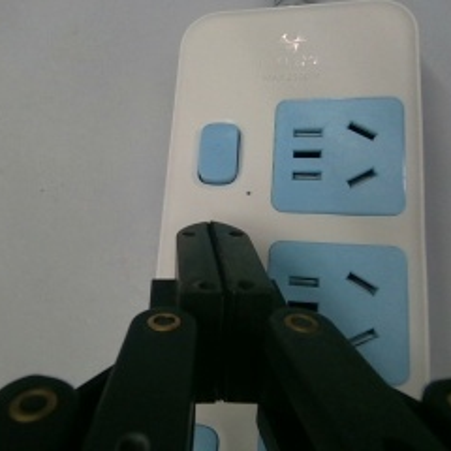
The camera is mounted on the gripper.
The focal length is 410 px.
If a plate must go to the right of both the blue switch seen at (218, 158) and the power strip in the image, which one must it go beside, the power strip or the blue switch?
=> the power strip
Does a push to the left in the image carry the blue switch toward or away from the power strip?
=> away from
